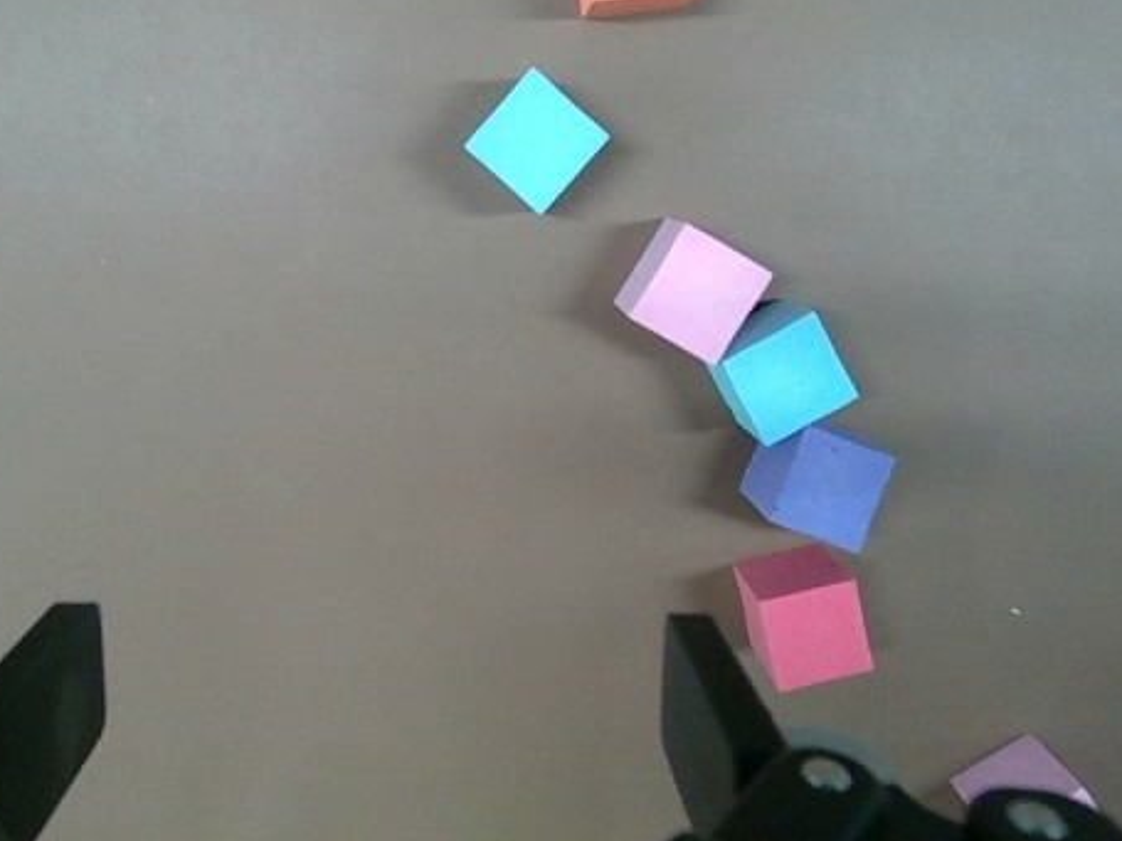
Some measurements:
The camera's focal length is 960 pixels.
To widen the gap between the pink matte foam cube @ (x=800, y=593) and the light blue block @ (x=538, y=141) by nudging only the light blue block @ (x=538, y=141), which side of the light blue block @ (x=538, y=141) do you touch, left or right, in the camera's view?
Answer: right
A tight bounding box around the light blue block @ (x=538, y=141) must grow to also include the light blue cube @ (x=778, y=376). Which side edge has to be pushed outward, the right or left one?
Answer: right
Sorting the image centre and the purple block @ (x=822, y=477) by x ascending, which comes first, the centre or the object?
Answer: the centre
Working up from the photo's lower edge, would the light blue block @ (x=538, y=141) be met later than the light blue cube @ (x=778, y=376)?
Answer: yes
